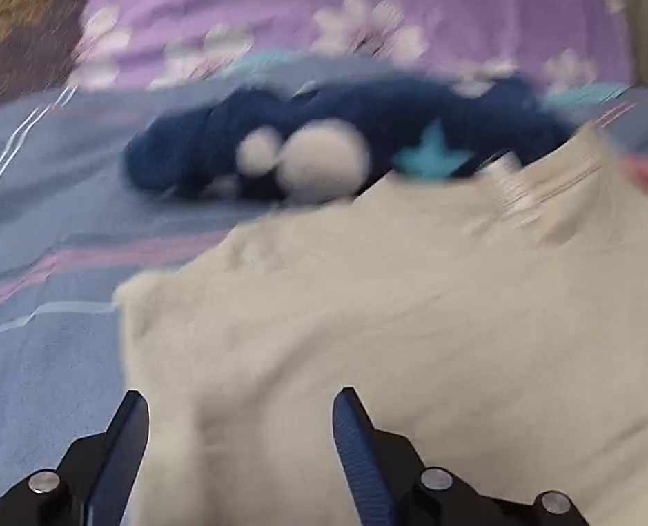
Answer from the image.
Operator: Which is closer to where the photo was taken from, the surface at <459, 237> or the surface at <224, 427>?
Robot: Closer: the surface at <224, 427>
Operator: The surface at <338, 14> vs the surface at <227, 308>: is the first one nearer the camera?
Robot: no
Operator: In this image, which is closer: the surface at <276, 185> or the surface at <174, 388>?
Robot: The surface at <174, 388> sits closer.
